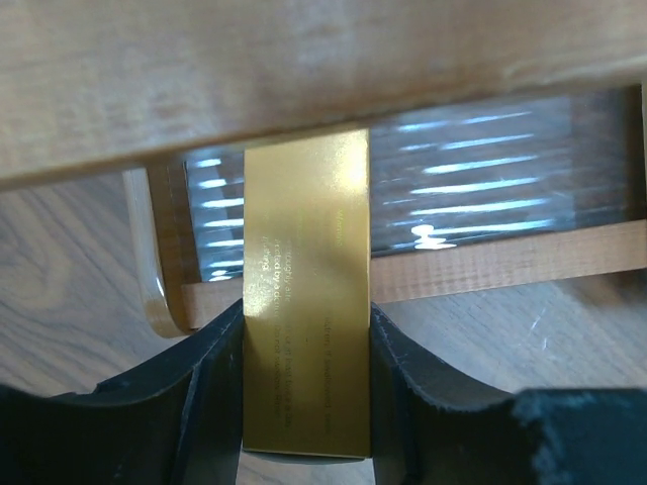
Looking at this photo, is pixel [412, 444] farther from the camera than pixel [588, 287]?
no
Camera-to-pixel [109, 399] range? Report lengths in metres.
0.061 metres
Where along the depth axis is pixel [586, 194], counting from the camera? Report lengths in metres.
0.173 metres
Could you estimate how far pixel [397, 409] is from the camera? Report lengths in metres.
0.075 metres
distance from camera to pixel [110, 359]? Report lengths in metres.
0.204 metres
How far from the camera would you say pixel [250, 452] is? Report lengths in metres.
0.116 metres
